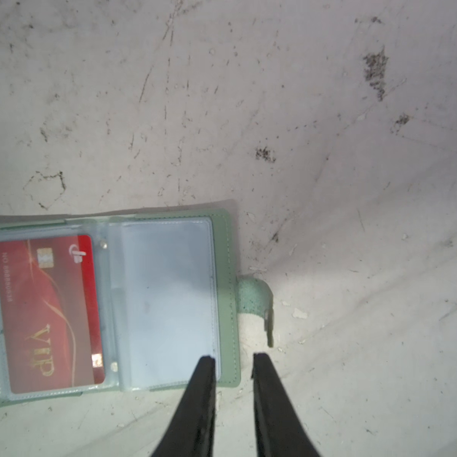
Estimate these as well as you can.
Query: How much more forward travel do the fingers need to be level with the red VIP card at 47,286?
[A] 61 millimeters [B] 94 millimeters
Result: A
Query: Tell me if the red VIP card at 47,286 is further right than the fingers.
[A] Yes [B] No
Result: B
